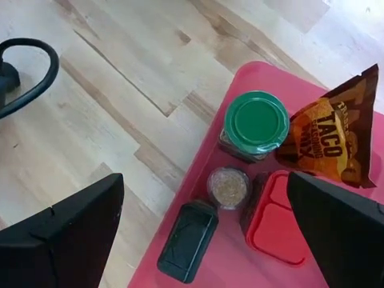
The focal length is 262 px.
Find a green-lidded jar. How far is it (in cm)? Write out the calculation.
Location: (257, 122)
Endpoints: (225, 112), (285, 138)
Span in pixels = √((285 - 225)² + (138 - 112)²) = 65 px
Actual span ≈ 4.5 cm
Distance from the camera = focal length · actual span / span in pixels = 262 · 4.5 / 65 = 18.1 cm
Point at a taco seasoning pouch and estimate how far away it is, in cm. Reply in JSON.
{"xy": [333, 136], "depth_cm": 20.0}
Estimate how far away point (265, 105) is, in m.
0.183
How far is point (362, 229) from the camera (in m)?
0.073
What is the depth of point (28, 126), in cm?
31.6
